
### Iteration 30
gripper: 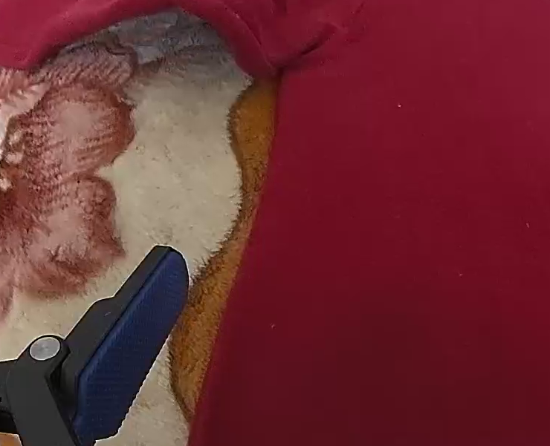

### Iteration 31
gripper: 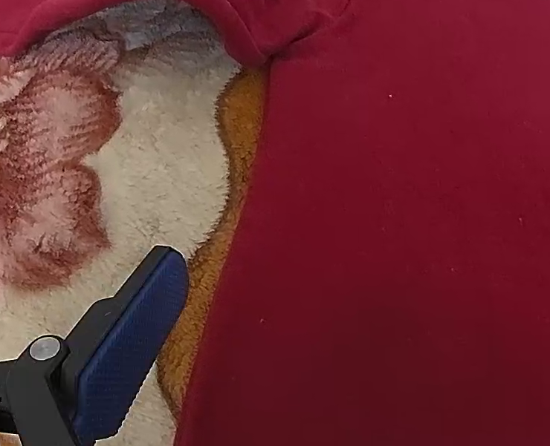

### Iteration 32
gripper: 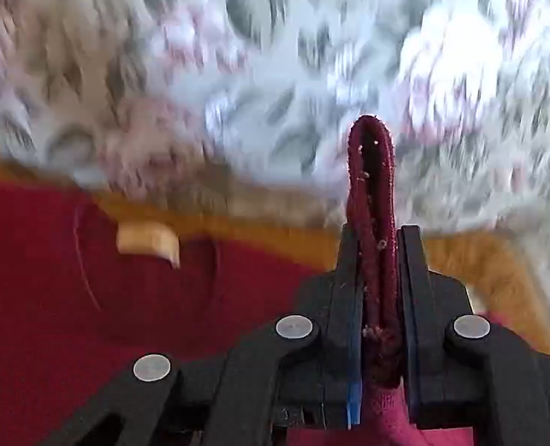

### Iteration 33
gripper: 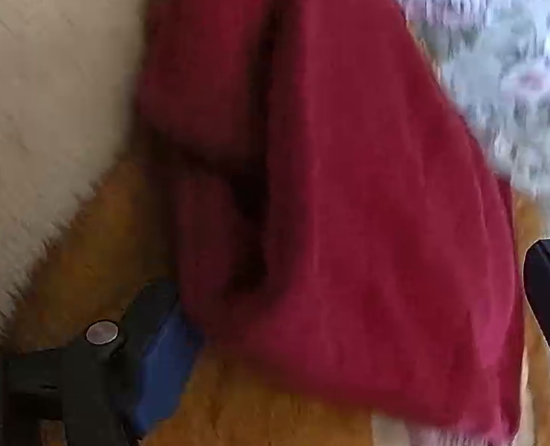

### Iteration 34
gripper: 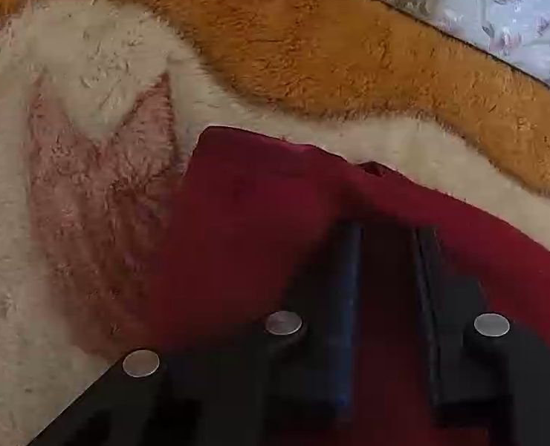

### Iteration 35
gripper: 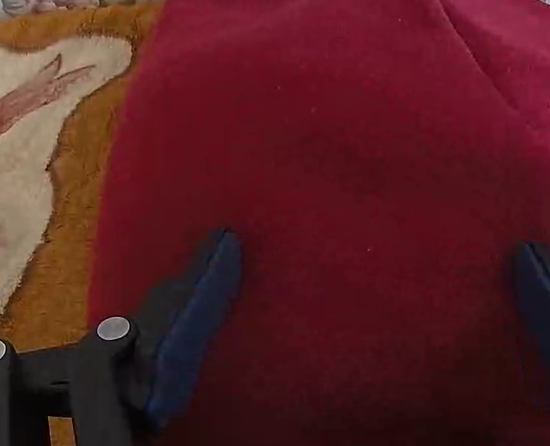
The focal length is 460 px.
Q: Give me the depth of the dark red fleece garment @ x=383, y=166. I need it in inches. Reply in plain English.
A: 5.1 in from the camera.
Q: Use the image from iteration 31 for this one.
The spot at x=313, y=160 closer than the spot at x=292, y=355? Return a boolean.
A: false
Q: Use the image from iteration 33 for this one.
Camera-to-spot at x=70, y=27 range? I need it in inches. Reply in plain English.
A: 3.9 in.
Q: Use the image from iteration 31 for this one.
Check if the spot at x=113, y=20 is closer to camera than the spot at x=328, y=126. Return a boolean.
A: false
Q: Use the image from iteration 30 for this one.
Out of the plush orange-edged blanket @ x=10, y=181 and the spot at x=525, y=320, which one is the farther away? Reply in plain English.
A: The plush orange-edged blanket @ x=10, y=181, I'd say.
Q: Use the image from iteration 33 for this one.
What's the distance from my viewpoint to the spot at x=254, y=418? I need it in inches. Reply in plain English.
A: The depth is 5.4 in.
